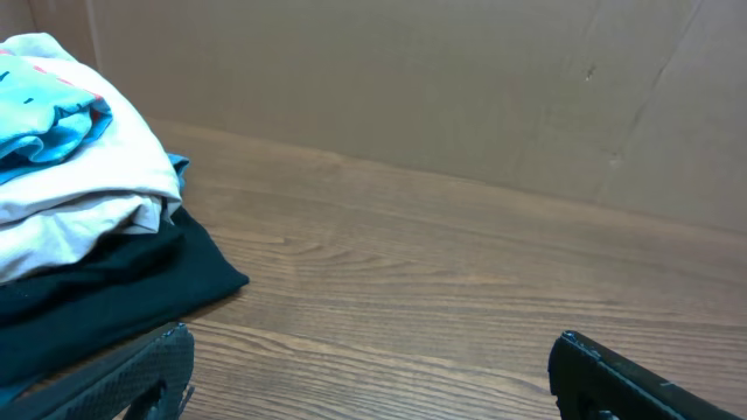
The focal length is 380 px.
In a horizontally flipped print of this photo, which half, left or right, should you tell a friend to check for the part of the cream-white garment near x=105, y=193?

right

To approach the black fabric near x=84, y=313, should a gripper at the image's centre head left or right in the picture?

left

